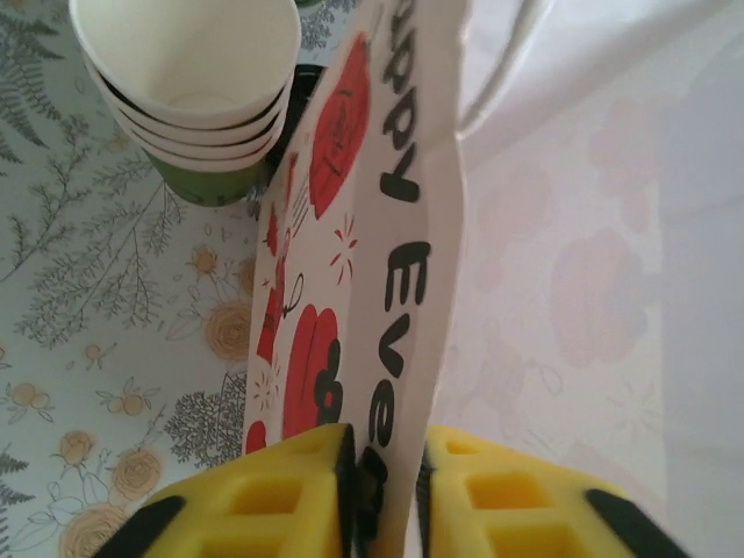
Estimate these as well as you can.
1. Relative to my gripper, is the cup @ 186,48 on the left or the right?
Left, that's it.
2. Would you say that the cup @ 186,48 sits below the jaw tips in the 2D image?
No.
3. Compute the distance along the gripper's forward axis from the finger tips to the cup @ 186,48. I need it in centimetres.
About 20.3cm.
